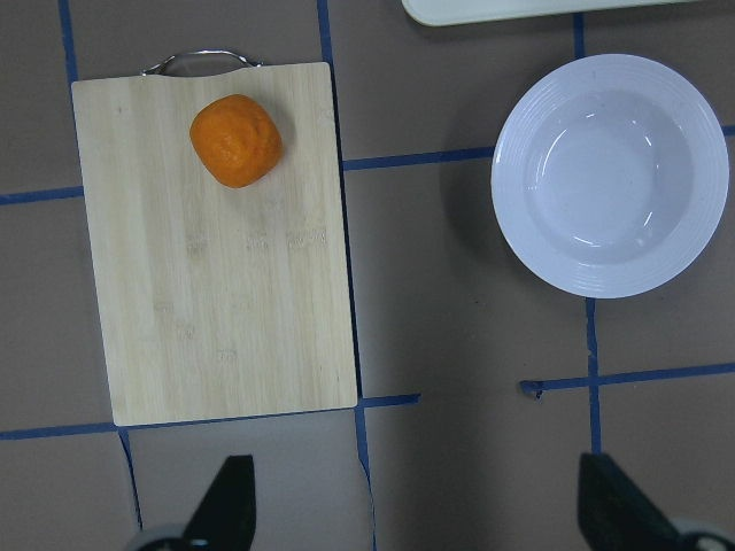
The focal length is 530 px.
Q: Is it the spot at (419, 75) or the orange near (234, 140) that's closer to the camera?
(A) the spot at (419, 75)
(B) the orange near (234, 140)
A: B
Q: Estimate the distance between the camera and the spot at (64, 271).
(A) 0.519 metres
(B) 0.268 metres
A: A
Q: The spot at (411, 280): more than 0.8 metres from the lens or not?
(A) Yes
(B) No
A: B
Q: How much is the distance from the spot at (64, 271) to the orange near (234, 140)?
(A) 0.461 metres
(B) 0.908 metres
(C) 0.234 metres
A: C
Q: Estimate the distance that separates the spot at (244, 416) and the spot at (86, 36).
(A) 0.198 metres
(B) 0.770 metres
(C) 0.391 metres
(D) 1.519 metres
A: C
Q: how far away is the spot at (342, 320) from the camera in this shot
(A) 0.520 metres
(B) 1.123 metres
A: A
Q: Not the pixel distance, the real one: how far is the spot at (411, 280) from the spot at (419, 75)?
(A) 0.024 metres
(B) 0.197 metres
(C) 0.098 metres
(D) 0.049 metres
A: B
